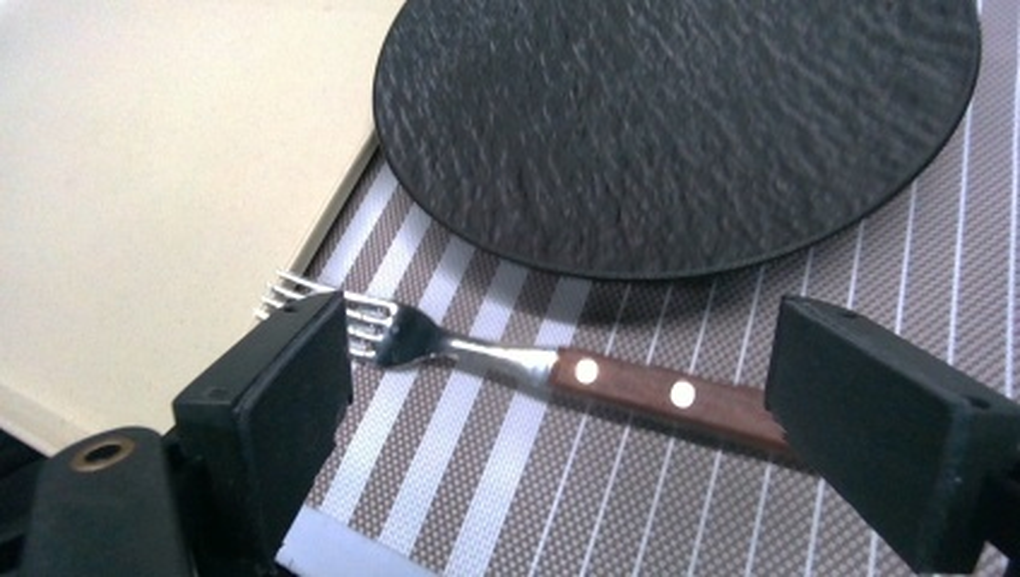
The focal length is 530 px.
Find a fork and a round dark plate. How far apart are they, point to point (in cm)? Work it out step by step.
Fork: pixel (395, 337), depth ≈ 18.1 cm
Round dark plate: pixel (636, 138), depth ≈ 18.6 cm
Offset in the image plane ≈ 11.0 cm
Depth offset = 18.6 − 18.1 = 0.5 cm
Straight-line distance = √(offset in the image plane² + depth offset²) = √(11.0² + 0.5²) = 11.0 cm
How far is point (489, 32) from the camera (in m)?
0.222
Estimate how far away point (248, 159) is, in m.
0.243
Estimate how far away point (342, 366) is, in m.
0.093
